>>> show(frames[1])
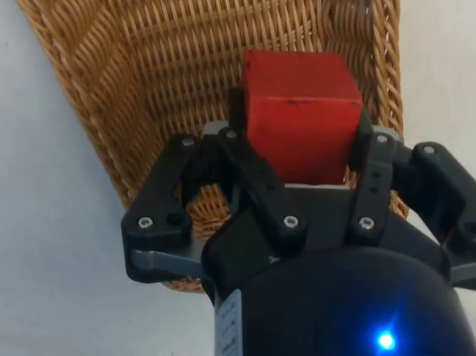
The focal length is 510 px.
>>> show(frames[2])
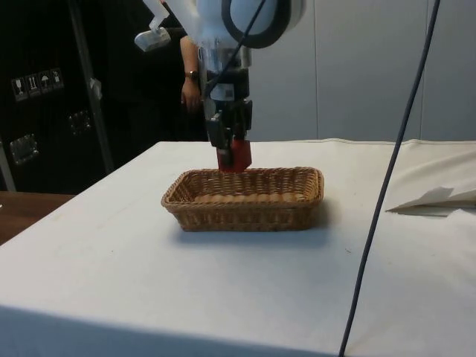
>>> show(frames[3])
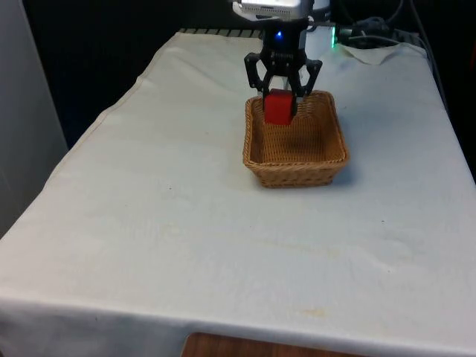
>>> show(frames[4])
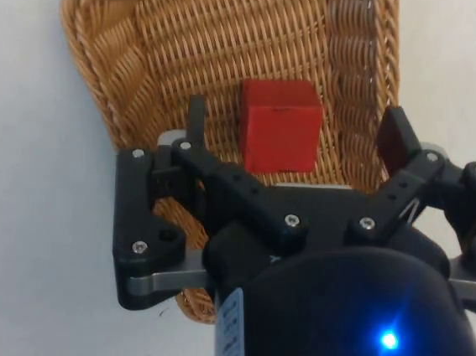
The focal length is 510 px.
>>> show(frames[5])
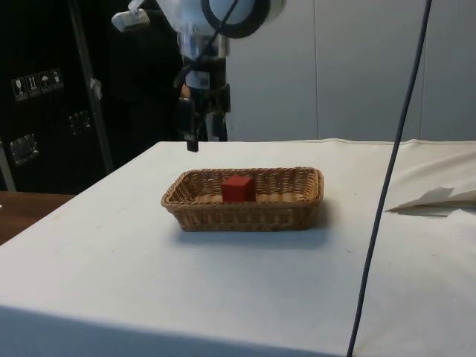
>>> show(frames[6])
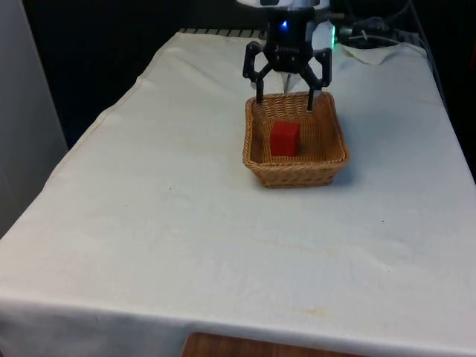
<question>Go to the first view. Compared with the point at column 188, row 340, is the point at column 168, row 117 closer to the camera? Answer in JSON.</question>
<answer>{"answer": true}</answer>
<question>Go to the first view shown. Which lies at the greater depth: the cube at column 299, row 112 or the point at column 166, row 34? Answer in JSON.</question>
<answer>{"answer": "point at column 166, row 34"}</answer>
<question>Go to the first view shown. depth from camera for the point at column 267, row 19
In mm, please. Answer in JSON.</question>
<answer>{"answer_mm": 323}</answer>
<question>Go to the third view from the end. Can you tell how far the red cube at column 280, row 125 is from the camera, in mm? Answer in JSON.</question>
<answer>{"answer_mm": 321}</answer>
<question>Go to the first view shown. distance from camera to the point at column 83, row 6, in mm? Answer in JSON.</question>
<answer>{"answer_mm": 291}</answer>
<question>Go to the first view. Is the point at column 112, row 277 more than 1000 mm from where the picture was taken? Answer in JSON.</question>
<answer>{"answer": false}</answer>
